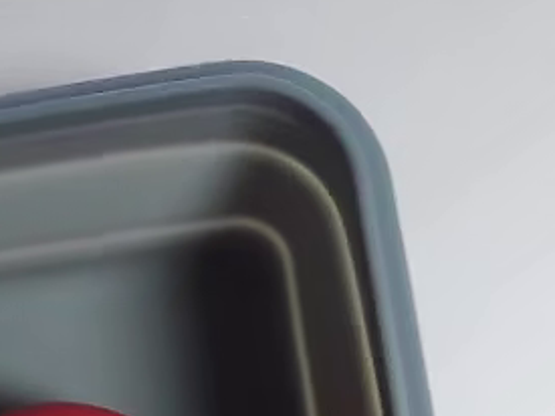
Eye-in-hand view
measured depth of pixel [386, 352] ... 19.8 cm
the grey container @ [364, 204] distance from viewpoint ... 20.6 cm
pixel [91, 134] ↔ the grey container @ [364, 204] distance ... 5.6 cm
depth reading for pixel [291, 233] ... 23.9 cm
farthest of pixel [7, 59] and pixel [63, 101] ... pixel [7, 59]
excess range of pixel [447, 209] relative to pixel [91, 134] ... 6.8 cm
